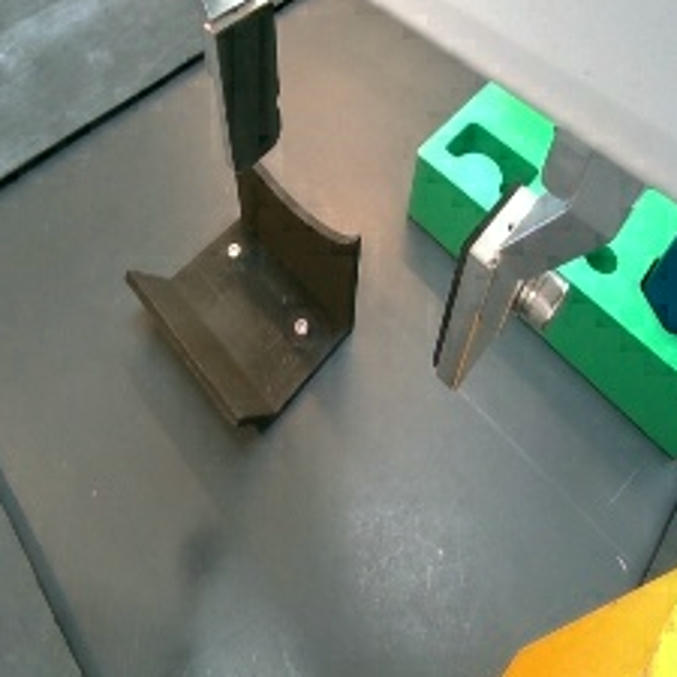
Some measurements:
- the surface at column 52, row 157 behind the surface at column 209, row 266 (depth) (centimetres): 5.8
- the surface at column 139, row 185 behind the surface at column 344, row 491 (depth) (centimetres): 10.8
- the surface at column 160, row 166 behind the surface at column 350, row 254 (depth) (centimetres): 12.4
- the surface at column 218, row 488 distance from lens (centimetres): 29.4
